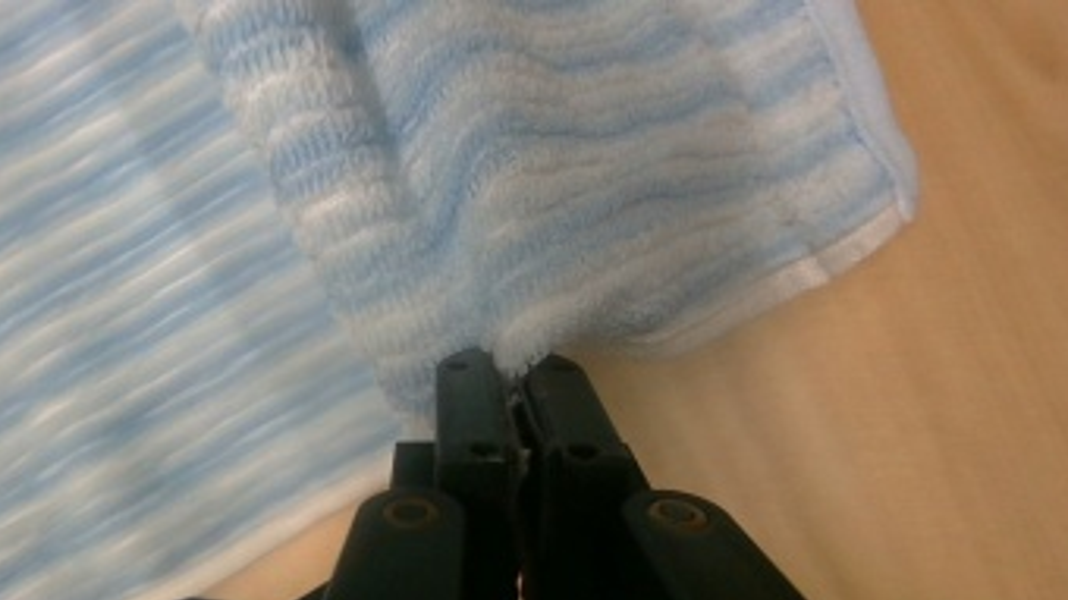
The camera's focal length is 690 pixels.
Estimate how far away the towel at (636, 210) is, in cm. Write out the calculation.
Physical size ≈ 16.0 cm
Opposite edges: (284, 210), (912, 210)
Apparent size = 912 − 284 = 628 px
Distance = focal length × physical size ÷ apparent size = 690 × 16.0 ÷ 628 = 17.6 cm
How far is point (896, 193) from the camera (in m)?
0.17
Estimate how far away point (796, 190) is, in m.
0.17
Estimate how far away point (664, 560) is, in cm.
6.8
